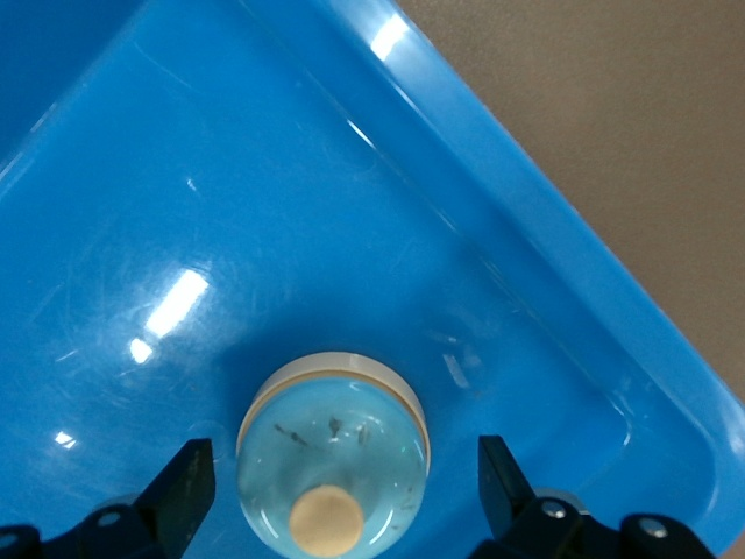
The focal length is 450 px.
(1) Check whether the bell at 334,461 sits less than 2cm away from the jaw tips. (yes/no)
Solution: no
